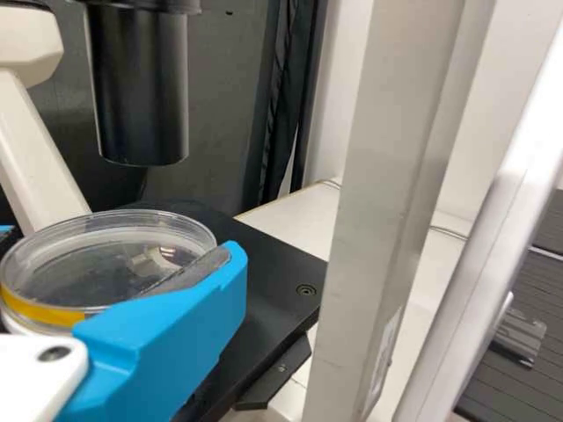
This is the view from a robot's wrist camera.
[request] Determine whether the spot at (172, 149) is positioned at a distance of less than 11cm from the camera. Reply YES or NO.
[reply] NO
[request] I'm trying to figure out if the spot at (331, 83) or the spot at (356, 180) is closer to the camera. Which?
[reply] The spot at (356, 180)
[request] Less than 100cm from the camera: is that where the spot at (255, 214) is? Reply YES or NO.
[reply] YES
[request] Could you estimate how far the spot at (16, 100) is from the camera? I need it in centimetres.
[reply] 30.0cm
